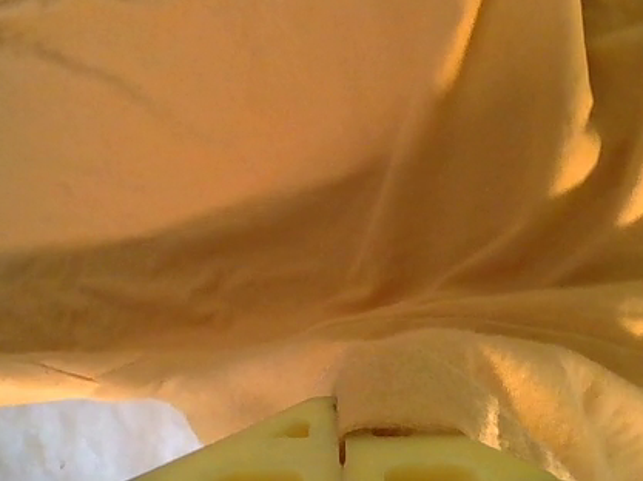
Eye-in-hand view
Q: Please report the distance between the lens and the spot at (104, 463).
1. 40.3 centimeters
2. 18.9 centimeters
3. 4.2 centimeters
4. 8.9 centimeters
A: 1.
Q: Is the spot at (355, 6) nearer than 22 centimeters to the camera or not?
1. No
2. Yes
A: 1.
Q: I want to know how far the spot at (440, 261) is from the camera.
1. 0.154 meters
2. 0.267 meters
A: 2.
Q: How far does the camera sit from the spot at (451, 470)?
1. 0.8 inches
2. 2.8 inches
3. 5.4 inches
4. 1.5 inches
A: 2.
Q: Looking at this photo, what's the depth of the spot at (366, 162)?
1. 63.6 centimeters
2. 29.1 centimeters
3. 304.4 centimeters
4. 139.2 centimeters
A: 2.
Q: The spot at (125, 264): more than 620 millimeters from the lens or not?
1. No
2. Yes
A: 1.
